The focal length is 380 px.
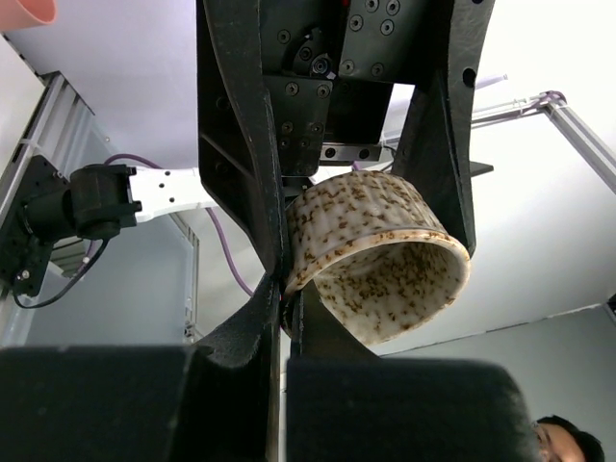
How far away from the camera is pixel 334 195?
0.433 feet

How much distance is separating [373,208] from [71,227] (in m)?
0.477

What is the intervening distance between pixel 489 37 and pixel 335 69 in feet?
2.468

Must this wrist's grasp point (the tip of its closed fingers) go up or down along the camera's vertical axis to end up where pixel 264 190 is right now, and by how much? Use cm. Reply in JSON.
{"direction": "up", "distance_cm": 3.2}

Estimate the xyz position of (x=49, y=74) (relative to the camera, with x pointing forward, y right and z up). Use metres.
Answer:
(0.631, -0.436, 0.269)

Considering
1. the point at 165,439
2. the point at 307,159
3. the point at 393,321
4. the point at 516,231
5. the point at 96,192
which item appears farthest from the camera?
the point at 516,231

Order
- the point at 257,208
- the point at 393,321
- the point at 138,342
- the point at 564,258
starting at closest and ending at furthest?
the point at 257,208, the point at 393,321, the point at 138,342, the point at 564,258

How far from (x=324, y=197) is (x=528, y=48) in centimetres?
88.3

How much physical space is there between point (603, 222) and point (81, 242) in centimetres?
161.7

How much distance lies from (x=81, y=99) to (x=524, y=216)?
1275 mm

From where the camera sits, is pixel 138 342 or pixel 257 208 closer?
pixel 257 208

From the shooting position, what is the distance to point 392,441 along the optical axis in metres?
0.029

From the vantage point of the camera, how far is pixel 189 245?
1.037m

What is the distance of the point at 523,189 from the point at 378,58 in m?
1.127

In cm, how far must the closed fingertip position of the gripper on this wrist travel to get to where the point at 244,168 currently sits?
4.6

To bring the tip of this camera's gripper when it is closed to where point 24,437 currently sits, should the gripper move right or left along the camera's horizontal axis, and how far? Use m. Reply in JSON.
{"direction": "left", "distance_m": 0.016}

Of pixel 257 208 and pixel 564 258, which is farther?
pixel 564 258

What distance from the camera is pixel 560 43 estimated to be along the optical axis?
78.7cm

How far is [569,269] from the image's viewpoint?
1628 mm

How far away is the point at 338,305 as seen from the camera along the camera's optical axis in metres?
0.167

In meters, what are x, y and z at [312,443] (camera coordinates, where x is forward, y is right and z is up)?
(0.029, 0.000, -0.016)

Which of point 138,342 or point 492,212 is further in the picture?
point 492,212

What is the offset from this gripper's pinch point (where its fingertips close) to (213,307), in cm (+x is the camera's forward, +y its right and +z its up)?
(114.3, -31.5, -23.6)

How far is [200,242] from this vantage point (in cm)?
113.6

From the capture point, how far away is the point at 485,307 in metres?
1.842

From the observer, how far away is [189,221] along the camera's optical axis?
1065mm

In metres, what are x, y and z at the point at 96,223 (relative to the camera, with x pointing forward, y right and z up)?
(0.452, -0.253, 0.012)
